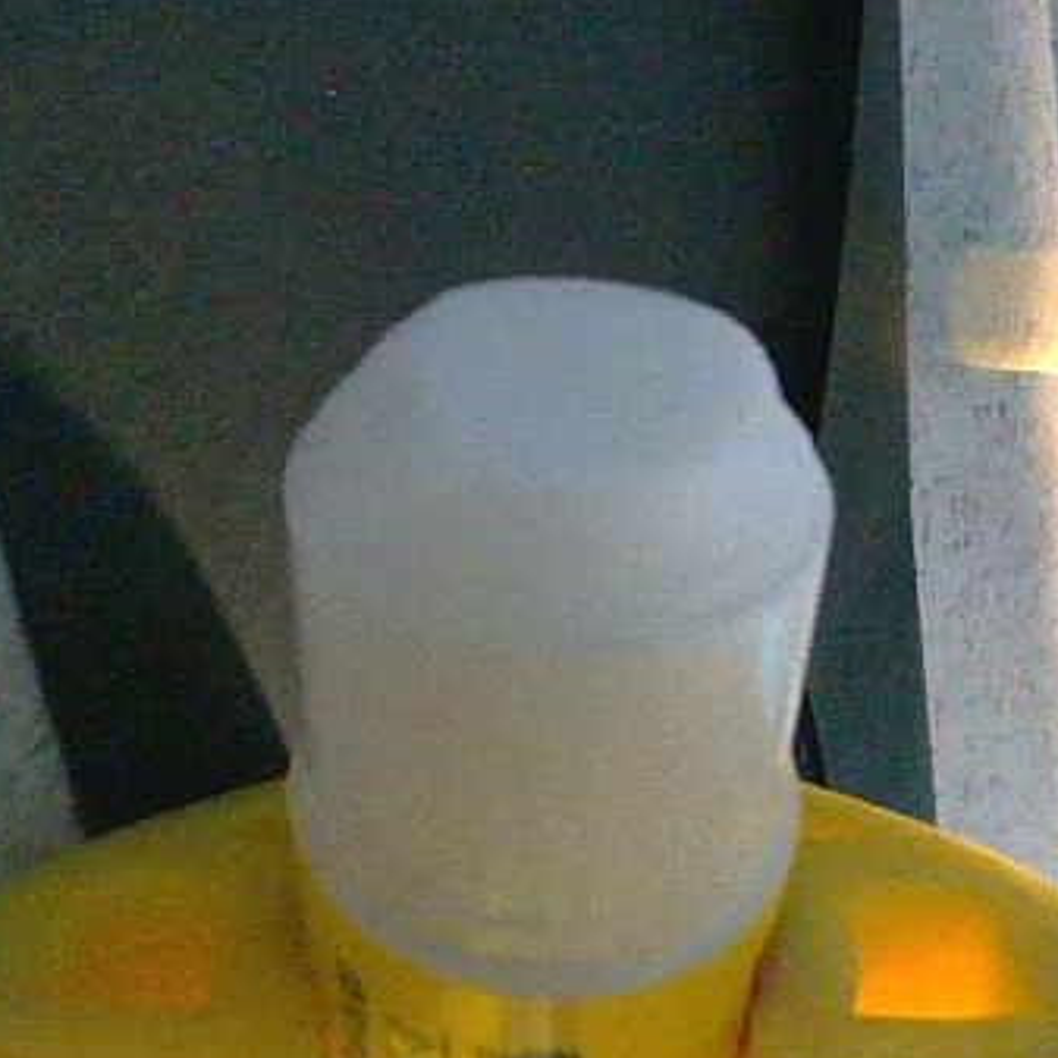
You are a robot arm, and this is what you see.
<question>Could you tell me the width of the white cap near column 563, row 494, in cm? Just the number.</question>
<answer>2.1</answer>
<question>In this picture, how far from the camera is the white cap near column 563, row 494, in cm? Just the number.</question>
<answer>4.5</answer>
<question>Please estimate the real-world length of the white cap near column 563, row 494, taking its longest visible dimension. Measure in cm. Just the number.</question>
<answer>3.0</answer>
